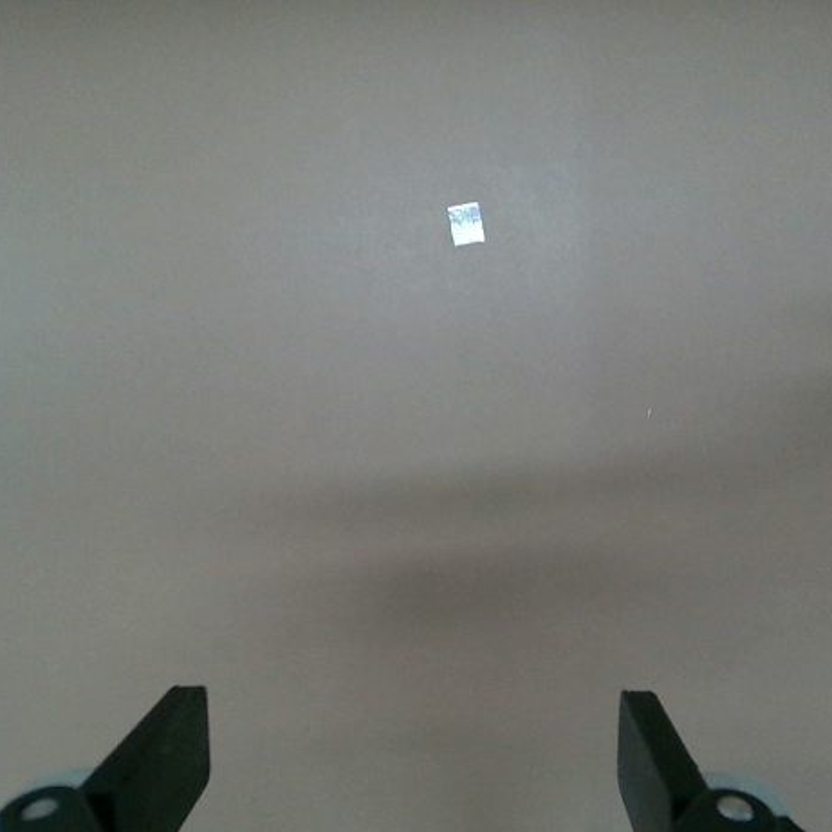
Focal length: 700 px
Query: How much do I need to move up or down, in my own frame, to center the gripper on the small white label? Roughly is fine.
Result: Up by 20 centimeters
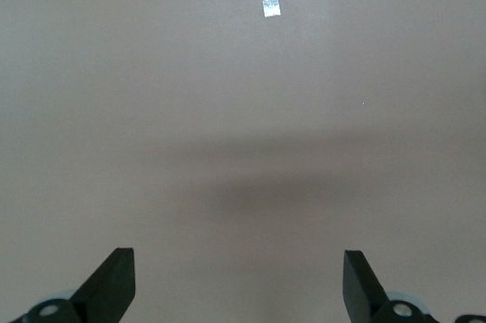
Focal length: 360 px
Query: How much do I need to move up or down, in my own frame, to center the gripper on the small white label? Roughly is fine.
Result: Up by 21 centimeters
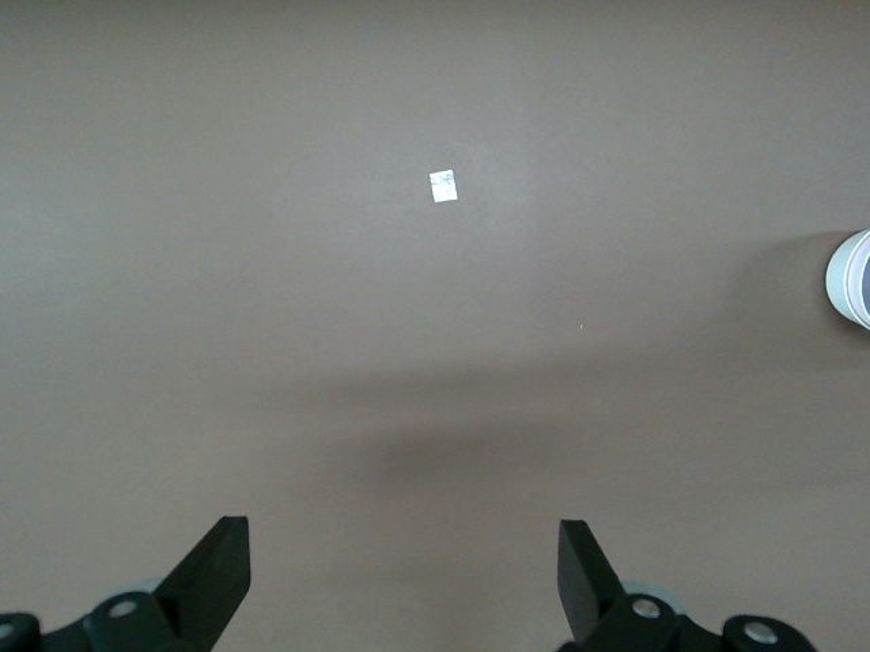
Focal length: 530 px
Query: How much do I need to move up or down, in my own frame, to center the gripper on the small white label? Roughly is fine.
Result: Up by 19 centimeters
